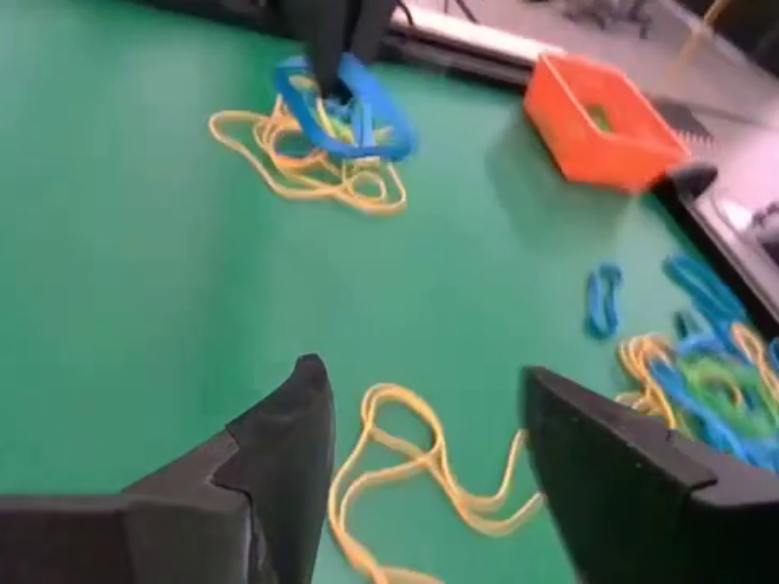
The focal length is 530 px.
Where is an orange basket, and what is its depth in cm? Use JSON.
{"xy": [559, 106], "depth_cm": 48.8}
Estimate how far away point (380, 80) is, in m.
0.492
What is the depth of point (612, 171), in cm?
48.2
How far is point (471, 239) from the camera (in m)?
0.376
